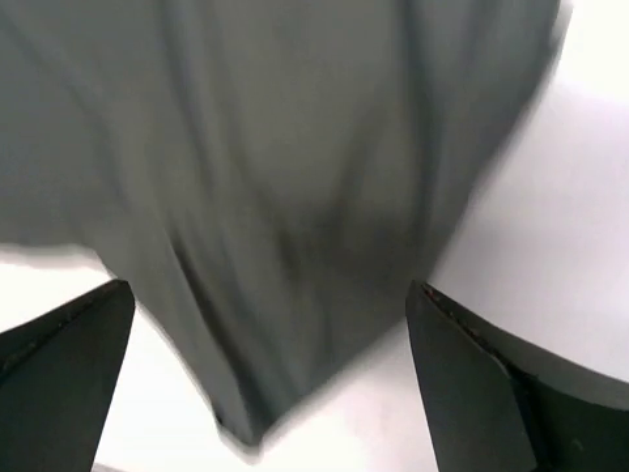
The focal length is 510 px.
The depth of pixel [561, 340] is 0.234 metres.
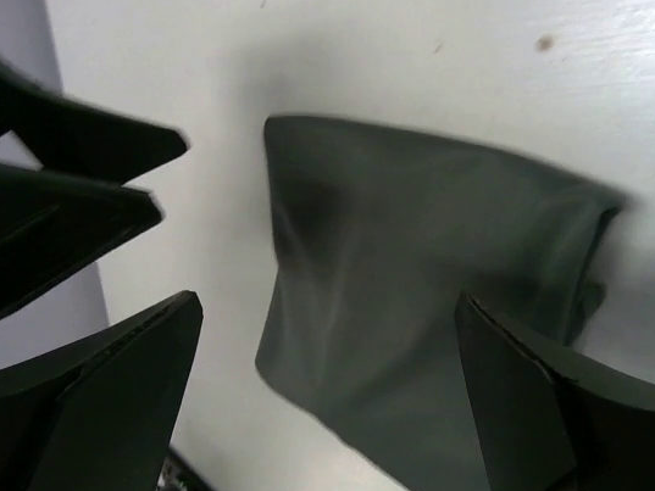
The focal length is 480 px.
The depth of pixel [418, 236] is 0.267 metres.
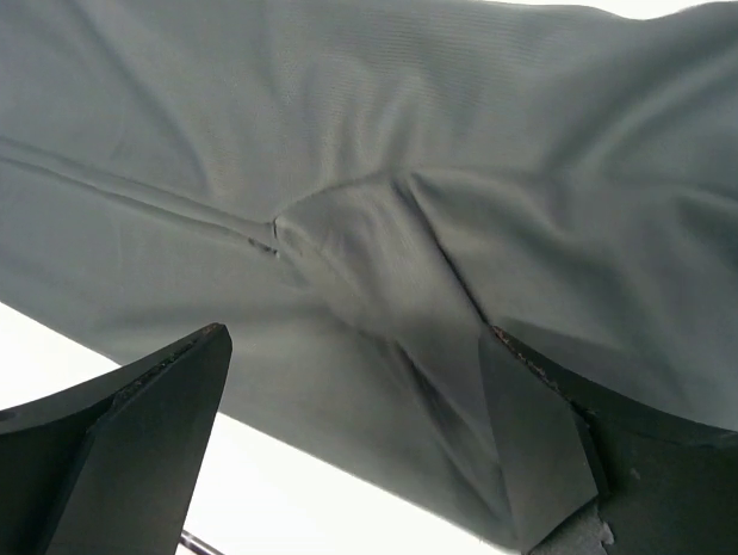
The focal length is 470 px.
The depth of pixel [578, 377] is 0.099 metres.
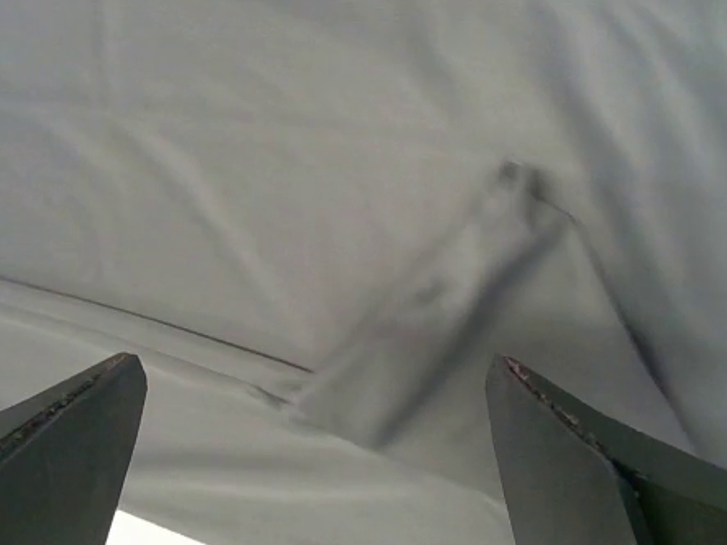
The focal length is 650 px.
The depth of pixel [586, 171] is 0.233 metres.
